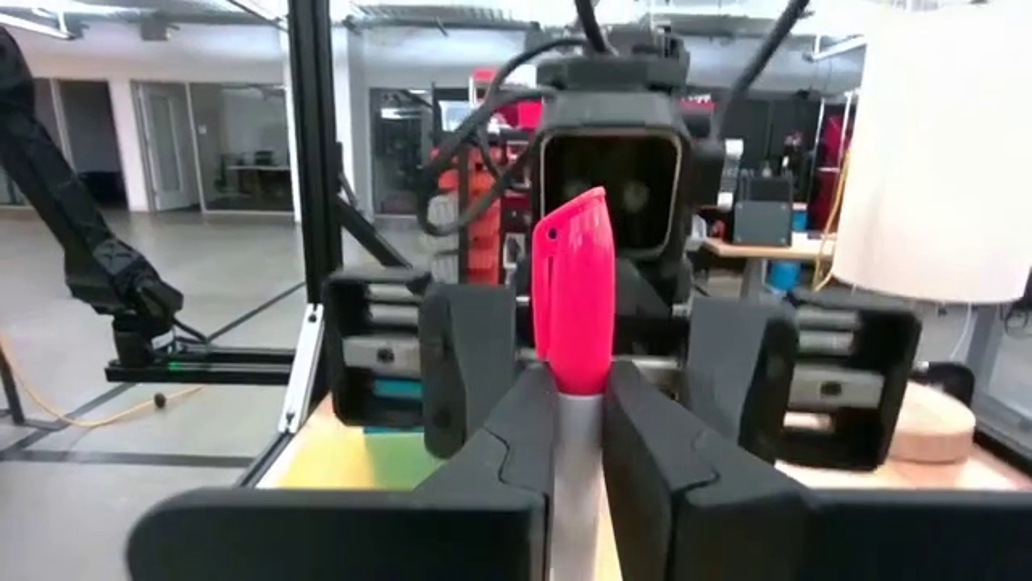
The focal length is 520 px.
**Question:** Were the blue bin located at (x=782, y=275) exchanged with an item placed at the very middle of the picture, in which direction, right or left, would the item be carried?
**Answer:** Right.

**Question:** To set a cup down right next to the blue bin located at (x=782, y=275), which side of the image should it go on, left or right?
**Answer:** Right.

